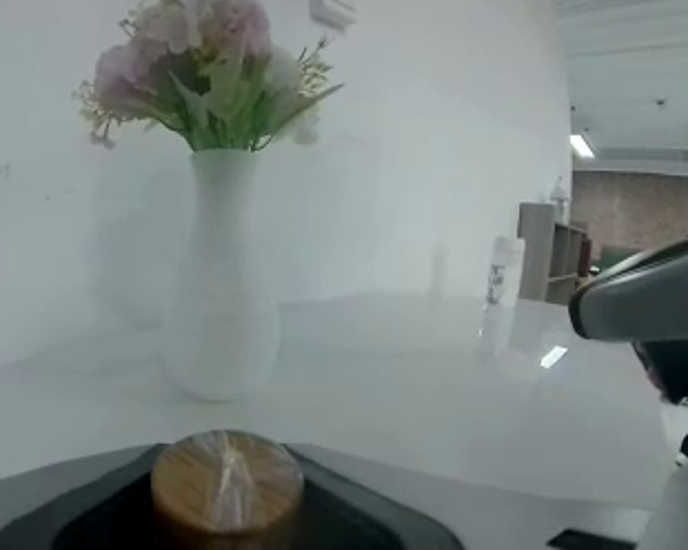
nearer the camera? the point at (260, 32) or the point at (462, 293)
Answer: I'd say the point at (260, 32).
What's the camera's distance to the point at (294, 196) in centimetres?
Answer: Roughly 57.5 cm from the viewpoint.
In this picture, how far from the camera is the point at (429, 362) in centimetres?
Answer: I'd say 41.0 cm.
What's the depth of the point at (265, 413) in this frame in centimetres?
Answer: Looks like 25.0 cm.
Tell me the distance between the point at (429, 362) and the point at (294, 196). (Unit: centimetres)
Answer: Straight line: 34.4 cm.
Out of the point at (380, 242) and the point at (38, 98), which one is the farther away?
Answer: That's the point at (380, 242).
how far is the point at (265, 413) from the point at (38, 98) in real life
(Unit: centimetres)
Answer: Best guess: 46.0 cm.
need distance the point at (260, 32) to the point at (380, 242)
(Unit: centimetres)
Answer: I'd say 59.1 cm.
